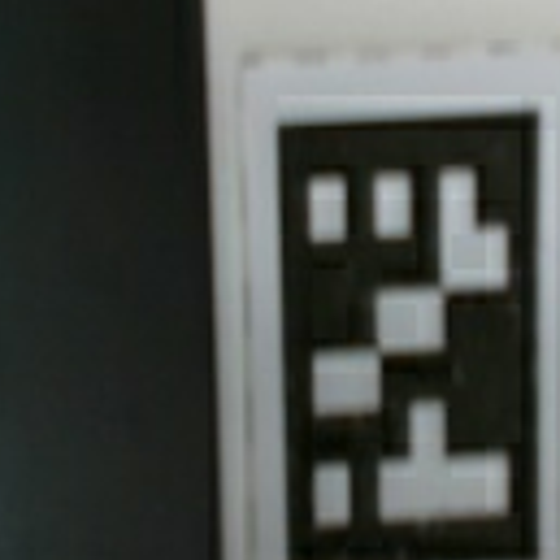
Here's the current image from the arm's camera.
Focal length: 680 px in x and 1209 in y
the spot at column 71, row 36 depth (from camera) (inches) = 7.6
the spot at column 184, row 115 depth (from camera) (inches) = 7.6
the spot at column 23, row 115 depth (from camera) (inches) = 7.8
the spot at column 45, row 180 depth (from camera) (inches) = 7.8
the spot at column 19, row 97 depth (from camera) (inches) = 7.7
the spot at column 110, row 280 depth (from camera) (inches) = 7.9
